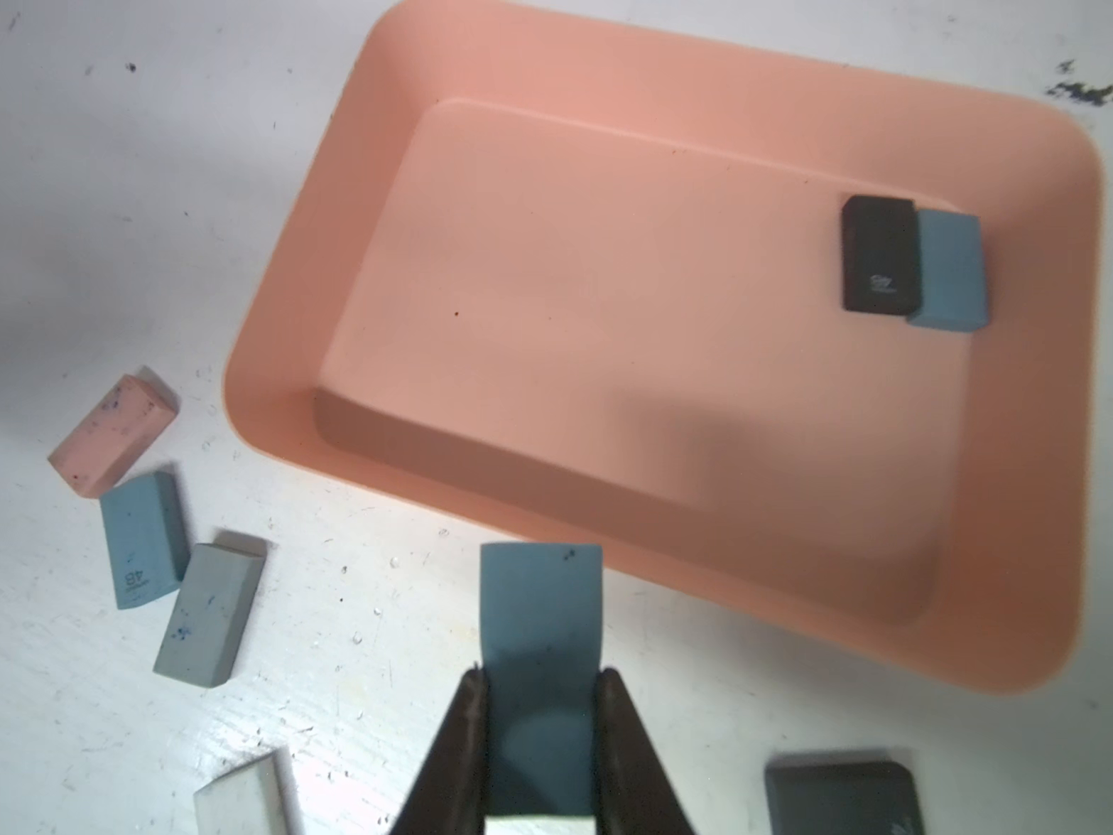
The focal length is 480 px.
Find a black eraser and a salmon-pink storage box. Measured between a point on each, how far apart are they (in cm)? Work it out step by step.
Black eraser: at (881, 254), depth: about 18.8 cm
Salmon-pink storage box: at (1043, 367), depth: about 16.4 cm
Offset across the image: about 5.9 cm
Depth offset = 18.8 - 16.4 = 2.4 cm
Distance = sqrt(offset across the image^2 + depth offset^2) = sqrt(5.9^2 + 2.4^2) = 6.4 cm
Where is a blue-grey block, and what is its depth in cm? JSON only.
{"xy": [541, 627], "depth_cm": 9.3}
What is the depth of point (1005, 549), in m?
0.16
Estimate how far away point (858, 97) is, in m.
0.18
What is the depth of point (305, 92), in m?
0.24
